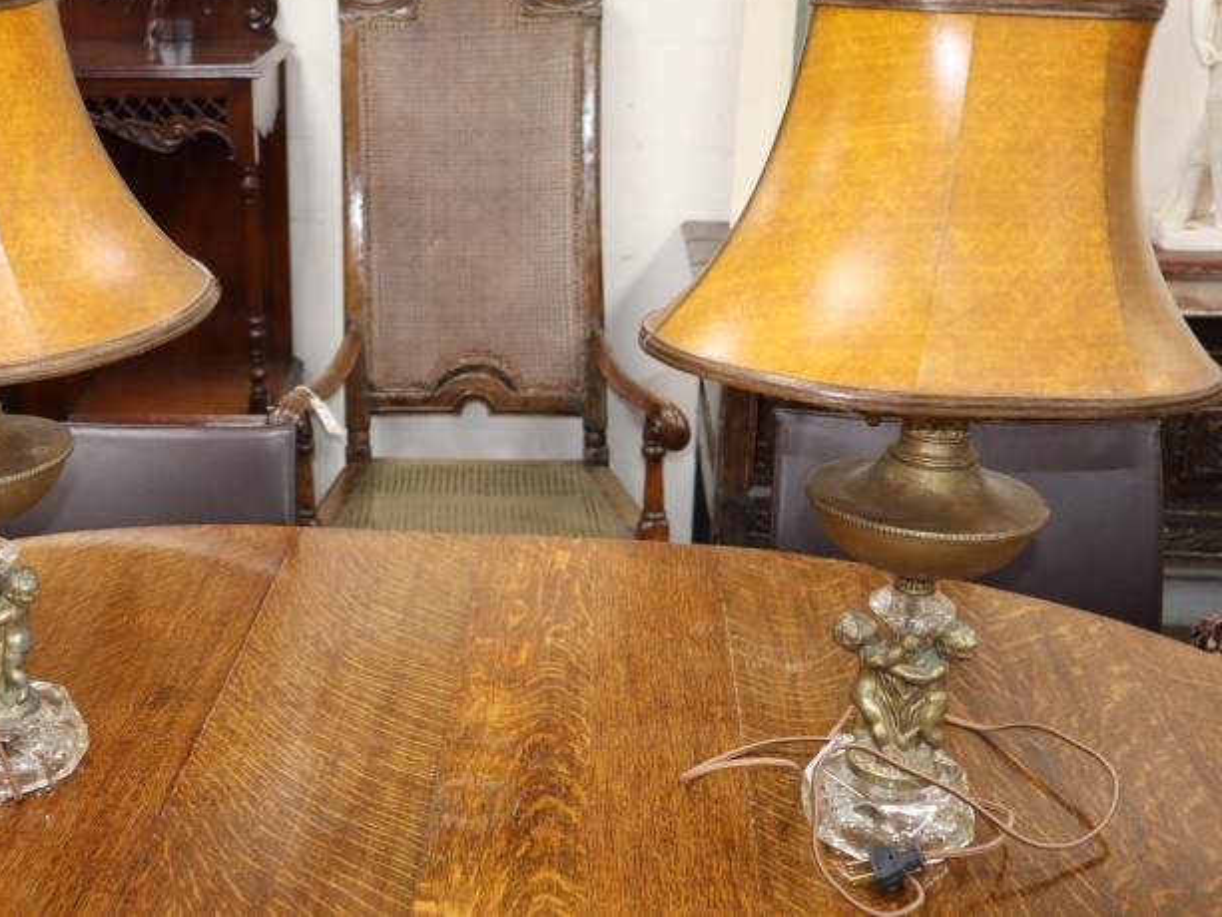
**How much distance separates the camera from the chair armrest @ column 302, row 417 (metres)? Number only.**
3.155

